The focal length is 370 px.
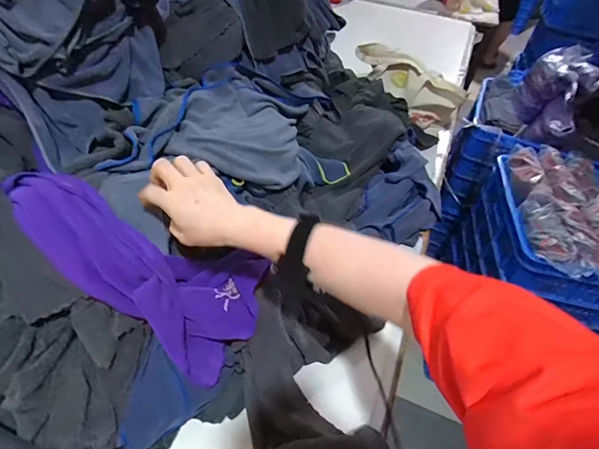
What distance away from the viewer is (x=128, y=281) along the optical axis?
441mm

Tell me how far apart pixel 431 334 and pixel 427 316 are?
0.01m

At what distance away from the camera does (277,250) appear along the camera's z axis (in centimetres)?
37.7

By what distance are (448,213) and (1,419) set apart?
4.508 feet

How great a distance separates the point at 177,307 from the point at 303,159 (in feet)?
1.36

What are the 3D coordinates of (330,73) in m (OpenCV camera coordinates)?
(0.088, -0.430, 1.055)

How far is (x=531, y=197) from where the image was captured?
0.89 meters

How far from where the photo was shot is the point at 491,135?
115.1 centimetres

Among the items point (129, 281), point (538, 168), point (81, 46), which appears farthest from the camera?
point (538, 168)

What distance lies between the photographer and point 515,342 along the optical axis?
23.5 centimetres

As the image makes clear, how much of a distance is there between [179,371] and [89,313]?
13.3 centimetres

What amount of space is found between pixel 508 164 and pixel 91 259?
1016mm

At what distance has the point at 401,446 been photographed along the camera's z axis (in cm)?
55.2

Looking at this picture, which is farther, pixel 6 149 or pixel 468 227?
pixel 468 227

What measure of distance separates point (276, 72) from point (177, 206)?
50.0 centimetres

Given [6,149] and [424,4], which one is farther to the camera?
[424,4]

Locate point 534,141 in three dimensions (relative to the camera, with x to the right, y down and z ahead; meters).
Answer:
(0.700, -0.249, 1.108)

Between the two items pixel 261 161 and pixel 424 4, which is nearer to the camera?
pixel 261 161

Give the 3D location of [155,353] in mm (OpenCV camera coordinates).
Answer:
(-186, 167, 480)

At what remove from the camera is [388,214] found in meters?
0.73

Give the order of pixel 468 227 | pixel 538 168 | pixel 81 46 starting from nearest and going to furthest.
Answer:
pixel 81 46 → pixel 538 168 → pixel 468 227

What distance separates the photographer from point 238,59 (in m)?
0.75

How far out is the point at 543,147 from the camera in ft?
3.38
